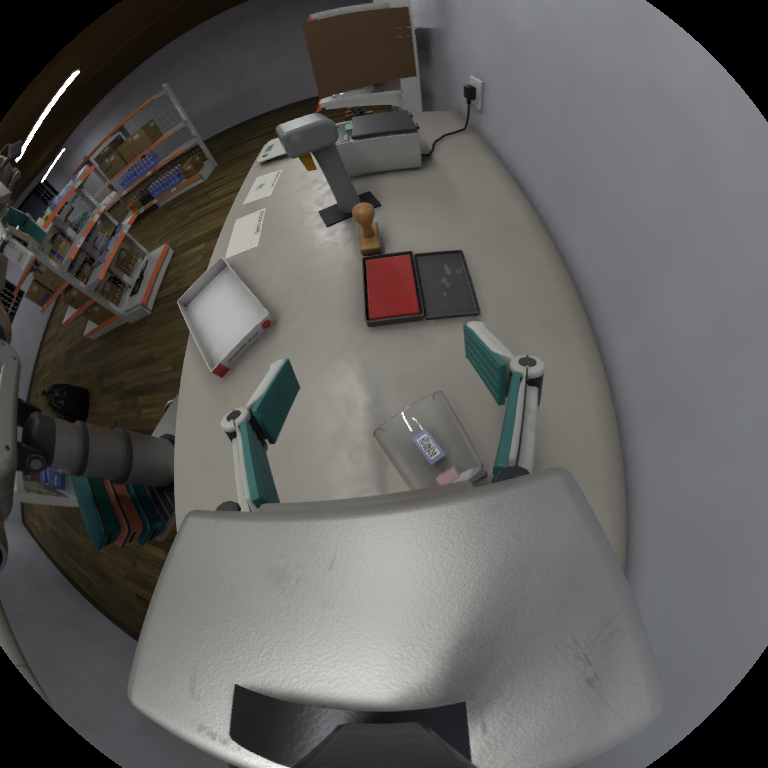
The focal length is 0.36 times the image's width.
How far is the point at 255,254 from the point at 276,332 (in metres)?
0.188

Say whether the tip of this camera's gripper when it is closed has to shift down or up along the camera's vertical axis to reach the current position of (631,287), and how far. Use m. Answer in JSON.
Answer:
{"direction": "up", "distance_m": 0.095}

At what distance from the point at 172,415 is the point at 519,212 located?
110.7cm

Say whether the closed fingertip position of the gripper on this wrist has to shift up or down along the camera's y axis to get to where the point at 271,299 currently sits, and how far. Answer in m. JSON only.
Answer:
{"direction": "up", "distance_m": 0.115}

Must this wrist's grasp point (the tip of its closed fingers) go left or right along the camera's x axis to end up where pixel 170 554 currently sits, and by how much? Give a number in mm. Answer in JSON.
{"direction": "left", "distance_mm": 47}

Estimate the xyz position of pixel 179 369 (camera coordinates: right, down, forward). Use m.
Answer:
(-1.343, -0.095, 1.498)

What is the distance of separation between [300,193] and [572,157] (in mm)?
500

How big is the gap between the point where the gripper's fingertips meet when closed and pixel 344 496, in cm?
18.7

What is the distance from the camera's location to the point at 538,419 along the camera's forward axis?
11.31 inches

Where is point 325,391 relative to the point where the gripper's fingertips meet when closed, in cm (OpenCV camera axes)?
(-6.6, 2.2, 15.9)

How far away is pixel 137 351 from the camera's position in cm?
164.1

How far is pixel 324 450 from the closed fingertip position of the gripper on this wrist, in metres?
0.177

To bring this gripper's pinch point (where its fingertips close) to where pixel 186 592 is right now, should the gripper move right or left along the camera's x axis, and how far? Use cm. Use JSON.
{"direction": "left", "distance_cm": 3.7}

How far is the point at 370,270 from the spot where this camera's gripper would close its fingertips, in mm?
236

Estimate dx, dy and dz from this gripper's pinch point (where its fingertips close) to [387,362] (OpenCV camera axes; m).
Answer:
(0.008, -0.013, 0.160)

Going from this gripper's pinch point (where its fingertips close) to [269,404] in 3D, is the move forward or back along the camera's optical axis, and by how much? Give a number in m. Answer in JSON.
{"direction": "back", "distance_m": 0.028}

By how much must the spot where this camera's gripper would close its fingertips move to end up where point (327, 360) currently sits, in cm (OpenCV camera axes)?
(-6.6, -1.6, 17.1)

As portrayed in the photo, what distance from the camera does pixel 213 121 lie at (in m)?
2.817

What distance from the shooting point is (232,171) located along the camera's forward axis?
91.10 inches

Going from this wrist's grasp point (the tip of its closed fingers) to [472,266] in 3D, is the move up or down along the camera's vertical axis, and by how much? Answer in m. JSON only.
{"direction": "up", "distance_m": 0.153}
